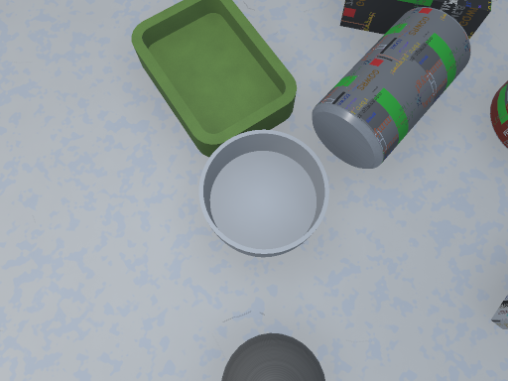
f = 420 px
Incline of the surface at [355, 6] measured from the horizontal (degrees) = 90
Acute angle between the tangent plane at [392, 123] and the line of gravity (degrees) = 49
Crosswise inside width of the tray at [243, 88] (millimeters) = 77
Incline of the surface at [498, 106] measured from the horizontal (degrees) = 90
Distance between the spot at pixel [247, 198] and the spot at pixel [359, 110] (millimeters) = 109
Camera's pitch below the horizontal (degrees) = 72
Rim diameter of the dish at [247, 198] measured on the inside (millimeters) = 89
